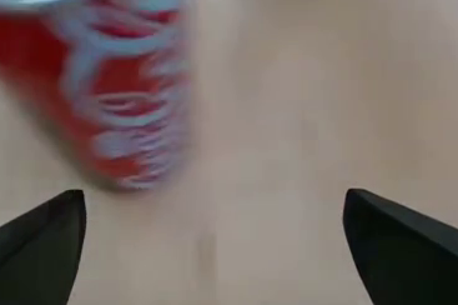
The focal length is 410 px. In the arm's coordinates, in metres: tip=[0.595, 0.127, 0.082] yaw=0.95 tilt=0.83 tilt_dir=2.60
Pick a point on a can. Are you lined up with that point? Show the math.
Can: at (91, 58)
Spot straight below the gripper: (216, 265)
Gap right in the picture ~ -0.030 m
Gap up in the picture ~ 0.033 m
Picture right, in the arm's axes = (cos(yaw), sin(yaw)) = (cos(0.95), sin(0.95)) = (0.582, 0.813)
Picture up, in the arm's axes = (-sin(yaw), cos(yaw)) = (-0.813, 0.582)
Move = gap right * picture right + gap up * picture up = -0.030 * (0.582, 0.813) + 0.033 * (-0.813, 0.582) = (-0.044, -0.005) m
Goal = tip + move = (0.595, 0.127) + (-0.044, -0.005) = (0.551, 0.122) m
Distance to move = sqrt((-0.044)**2 + (-0.005)**2) = 0.044 m
Lined up (within 0.02 m)? 0.044 >= 0.02, so no
